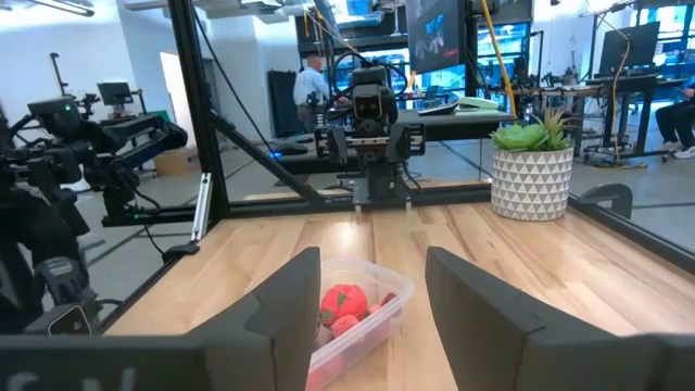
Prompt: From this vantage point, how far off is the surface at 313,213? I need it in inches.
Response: 30.5 in.

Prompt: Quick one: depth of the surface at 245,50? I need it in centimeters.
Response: 455.3 cm.

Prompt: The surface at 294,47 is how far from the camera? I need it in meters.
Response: 4.572 m.

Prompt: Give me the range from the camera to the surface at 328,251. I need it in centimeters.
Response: 58.3 cm.

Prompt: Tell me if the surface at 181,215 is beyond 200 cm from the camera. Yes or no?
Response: No.

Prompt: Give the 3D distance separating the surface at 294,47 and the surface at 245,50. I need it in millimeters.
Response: 636 mm.

